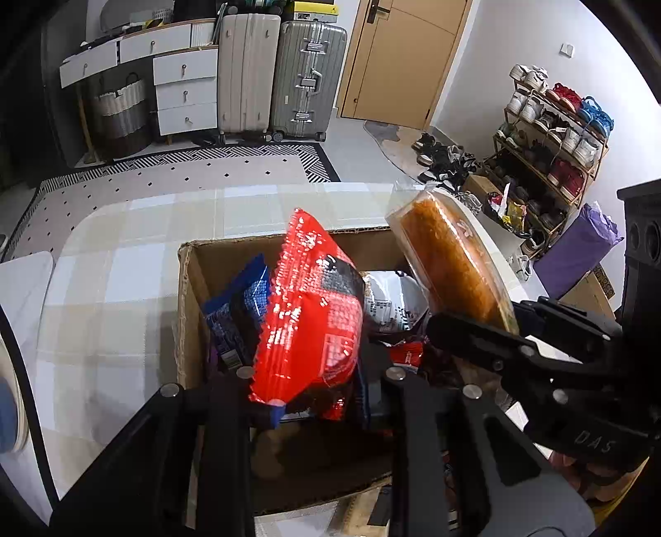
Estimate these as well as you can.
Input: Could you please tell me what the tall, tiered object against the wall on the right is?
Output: It is a shoe rack filled with pairs of shoes.
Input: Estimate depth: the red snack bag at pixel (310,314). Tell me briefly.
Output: Close to 3.5 inches.
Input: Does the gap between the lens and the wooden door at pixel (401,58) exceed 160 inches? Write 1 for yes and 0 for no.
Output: 0
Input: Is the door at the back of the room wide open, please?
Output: No, it's closed.
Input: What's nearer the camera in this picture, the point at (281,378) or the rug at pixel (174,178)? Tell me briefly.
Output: Going with the point at (281,378).
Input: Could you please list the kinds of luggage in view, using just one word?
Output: Suitcases
